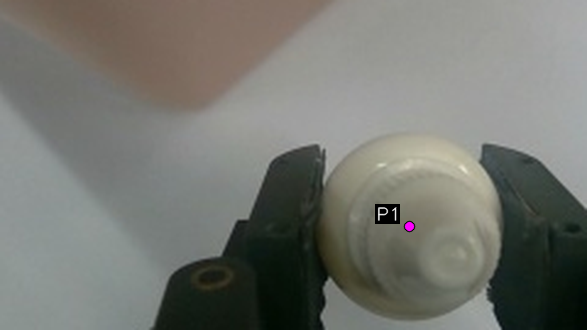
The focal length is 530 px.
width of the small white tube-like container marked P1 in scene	28 mm
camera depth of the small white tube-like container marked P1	79 mm
